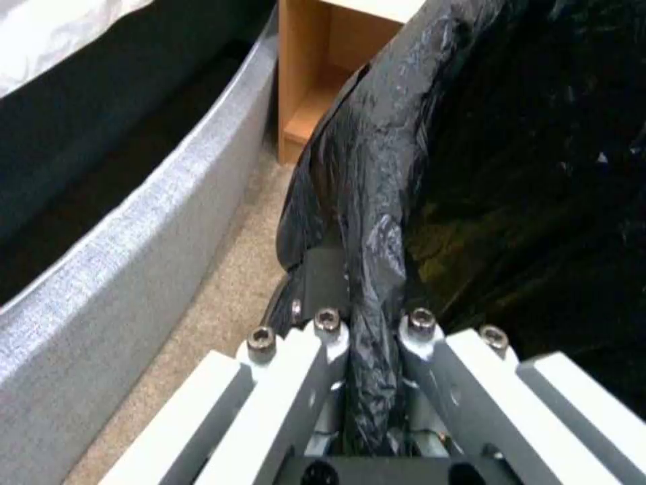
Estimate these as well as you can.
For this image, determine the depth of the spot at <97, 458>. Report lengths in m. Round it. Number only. 0.40
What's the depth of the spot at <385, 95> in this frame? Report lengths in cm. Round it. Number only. 12
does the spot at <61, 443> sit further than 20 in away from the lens no
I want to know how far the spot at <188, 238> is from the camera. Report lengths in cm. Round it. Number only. 45
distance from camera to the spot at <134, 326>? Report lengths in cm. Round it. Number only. 40
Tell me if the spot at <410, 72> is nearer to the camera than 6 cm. no
